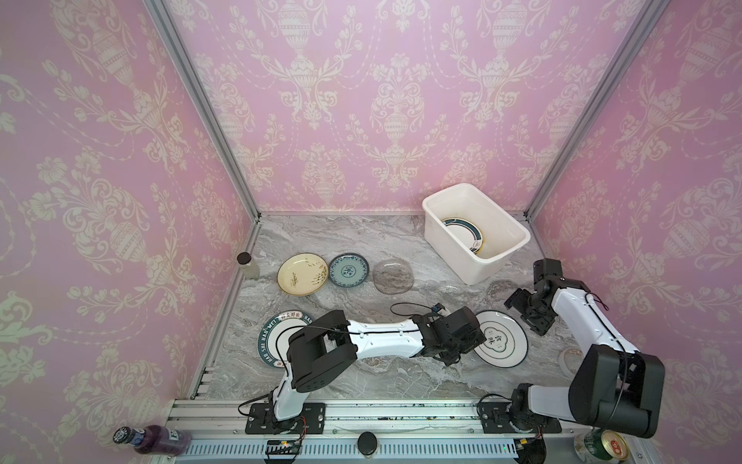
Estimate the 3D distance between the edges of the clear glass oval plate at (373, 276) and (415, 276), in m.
0.15
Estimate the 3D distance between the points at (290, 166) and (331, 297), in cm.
51.8
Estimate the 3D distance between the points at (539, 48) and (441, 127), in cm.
32.7
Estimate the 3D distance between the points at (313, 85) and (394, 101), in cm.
25.4
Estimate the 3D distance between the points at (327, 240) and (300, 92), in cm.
52.8
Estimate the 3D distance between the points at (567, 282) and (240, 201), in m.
1.14
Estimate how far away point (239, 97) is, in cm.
89.6
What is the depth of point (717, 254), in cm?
58.4
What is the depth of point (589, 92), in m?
0.88
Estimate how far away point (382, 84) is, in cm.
86.2
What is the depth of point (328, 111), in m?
0.93
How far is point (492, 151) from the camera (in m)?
1.05
